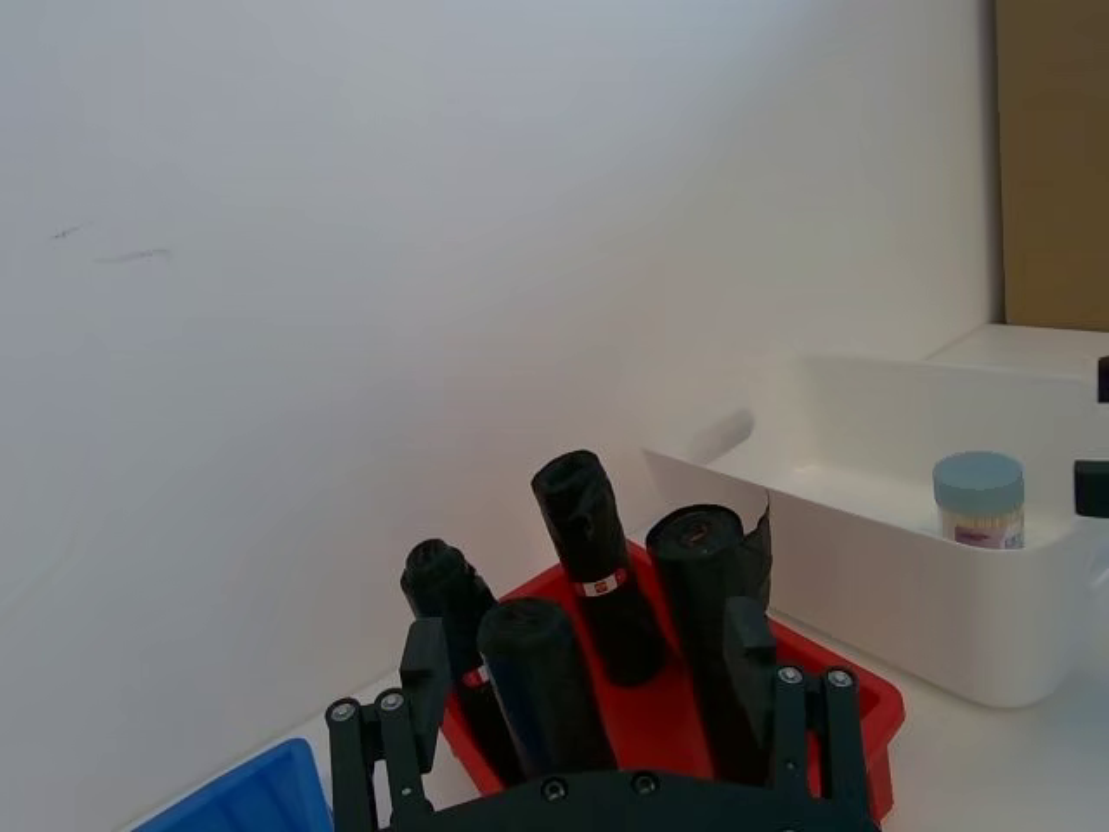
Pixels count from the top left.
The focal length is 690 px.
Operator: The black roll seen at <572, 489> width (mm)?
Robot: about 39mm
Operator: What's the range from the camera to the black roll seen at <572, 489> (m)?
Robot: about 0.392m
